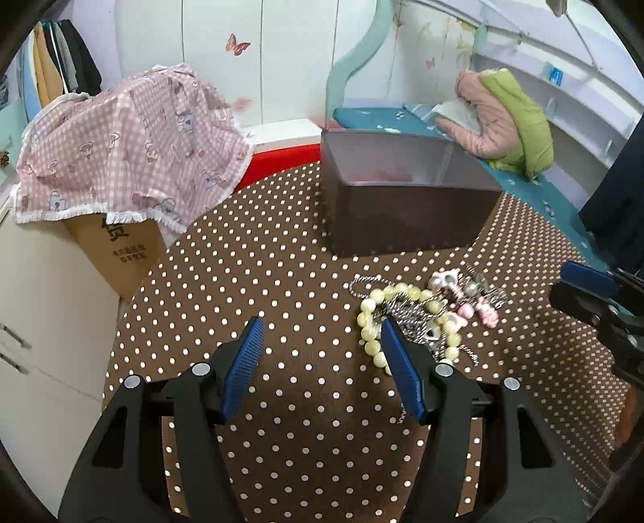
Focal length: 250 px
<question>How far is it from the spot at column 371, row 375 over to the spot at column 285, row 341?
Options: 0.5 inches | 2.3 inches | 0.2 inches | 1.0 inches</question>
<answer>2.3 inches</answer>
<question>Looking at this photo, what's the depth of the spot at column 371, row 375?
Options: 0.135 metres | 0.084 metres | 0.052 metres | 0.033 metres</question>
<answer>0.135 metres</answer>
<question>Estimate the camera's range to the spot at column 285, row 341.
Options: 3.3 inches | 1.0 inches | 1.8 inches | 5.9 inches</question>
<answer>5.9 inches</answer>
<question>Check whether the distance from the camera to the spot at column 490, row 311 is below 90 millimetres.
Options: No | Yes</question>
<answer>No</answer>
